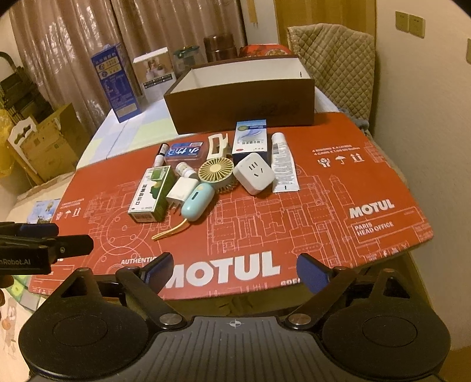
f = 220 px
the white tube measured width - 4.3cm
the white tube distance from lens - 39.3cm
